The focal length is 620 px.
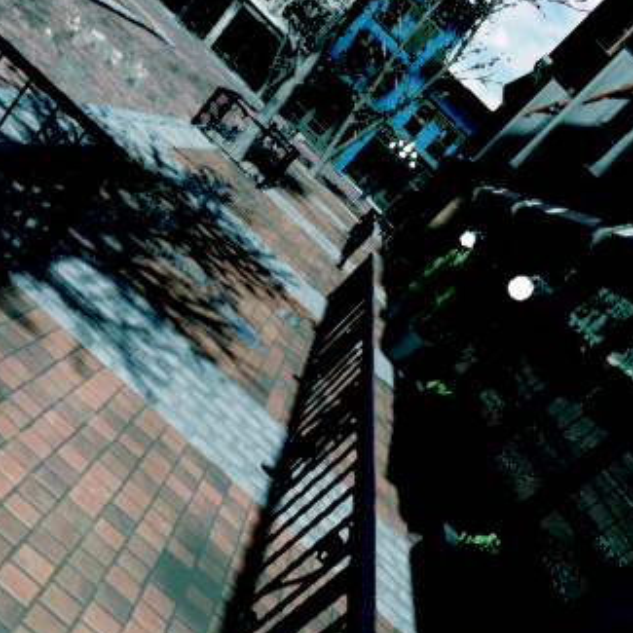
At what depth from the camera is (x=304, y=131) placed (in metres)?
36.5

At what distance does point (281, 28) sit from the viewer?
116 feet

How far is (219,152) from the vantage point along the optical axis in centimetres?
1334

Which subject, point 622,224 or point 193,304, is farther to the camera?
point 622,224

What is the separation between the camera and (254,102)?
3253 centimetres

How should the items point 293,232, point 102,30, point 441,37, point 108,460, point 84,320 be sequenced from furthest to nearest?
point 441,37 > point 102,30 > point 293,232 > point 84,320 > point 108,460

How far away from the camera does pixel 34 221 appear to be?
15.9 ft

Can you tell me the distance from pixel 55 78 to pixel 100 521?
7807 mm

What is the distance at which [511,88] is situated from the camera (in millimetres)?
26546

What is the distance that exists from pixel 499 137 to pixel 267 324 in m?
12.9

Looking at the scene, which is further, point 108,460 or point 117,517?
point 108,460

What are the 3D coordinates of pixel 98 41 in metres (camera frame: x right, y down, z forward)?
(-4.85, -6.06, 13.41)

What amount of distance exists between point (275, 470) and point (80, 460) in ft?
5.63

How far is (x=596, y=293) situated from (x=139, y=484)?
268 inches

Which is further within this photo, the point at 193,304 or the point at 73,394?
the point at 193,304

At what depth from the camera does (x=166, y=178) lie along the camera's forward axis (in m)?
8.77

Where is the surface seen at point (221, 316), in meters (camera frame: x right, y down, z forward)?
(-1.01, 0.00, 6.40)

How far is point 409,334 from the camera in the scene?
33.4 ft

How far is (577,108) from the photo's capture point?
12.8m

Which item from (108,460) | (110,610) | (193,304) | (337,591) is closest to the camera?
(337,591)

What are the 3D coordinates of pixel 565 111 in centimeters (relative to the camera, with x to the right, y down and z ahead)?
(488, -406, 1280)

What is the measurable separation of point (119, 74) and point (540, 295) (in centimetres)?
912

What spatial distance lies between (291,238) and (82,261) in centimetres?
734
